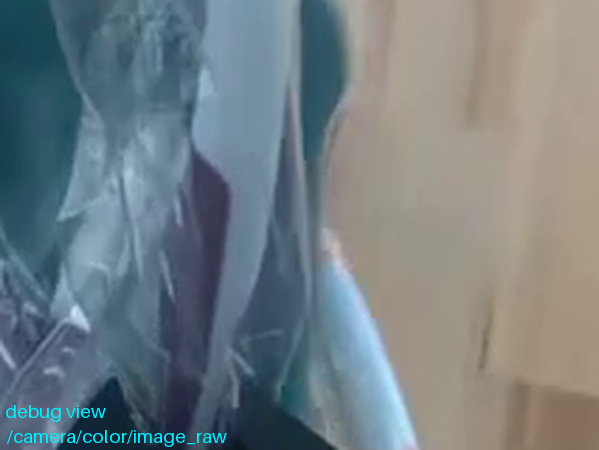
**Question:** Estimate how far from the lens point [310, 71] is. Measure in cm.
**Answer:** 17.7 centimeters or so.

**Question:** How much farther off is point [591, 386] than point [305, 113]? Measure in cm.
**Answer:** About 6.4 centimeters further away.

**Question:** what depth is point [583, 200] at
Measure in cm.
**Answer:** About 25.0 centimeters from the camera.

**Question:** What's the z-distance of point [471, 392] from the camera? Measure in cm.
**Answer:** About 24.6 centimeters from the camera.

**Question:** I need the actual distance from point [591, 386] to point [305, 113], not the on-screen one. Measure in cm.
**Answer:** About 11.4 centimeters apart.

